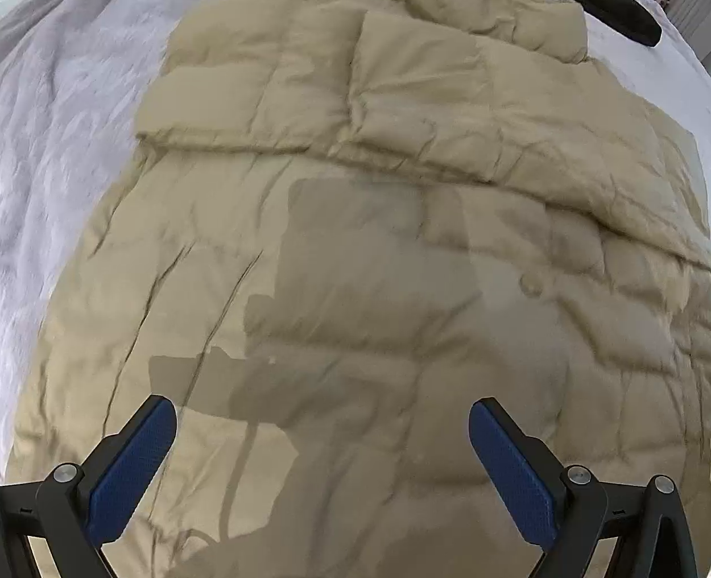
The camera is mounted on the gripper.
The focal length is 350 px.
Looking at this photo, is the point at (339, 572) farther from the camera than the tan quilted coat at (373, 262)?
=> No.
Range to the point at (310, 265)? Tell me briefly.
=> From where the picture was taken, the point at (310, 265) is about 17.8 cm away.
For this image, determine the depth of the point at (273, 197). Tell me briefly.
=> The distance between the lens and the point at (273, 197) is 19.2 cm.
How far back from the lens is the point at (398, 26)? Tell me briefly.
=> Measured from the camera, the point at (398, 26) is 22.1 cm away.
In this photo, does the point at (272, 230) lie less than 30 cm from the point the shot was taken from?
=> Yes.
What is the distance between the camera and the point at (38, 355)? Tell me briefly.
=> The point at (38, 355) appears at a camera distance of 14.4 cm.
